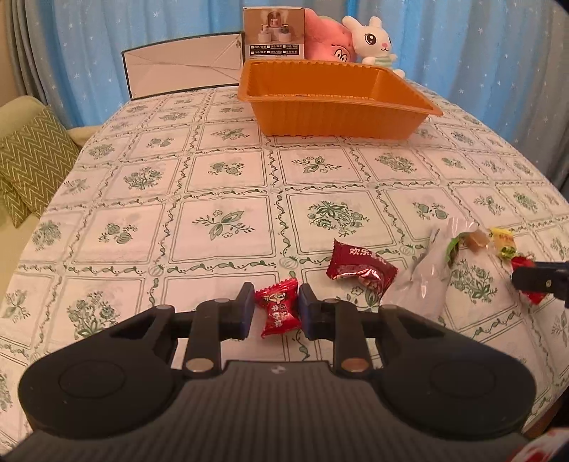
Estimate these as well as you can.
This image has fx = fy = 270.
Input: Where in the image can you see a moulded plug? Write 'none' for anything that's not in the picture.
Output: none
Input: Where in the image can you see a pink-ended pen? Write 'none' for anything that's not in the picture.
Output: none
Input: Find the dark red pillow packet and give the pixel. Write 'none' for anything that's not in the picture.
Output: <359, 267>
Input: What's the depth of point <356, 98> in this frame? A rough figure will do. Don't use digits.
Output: eighteen inches
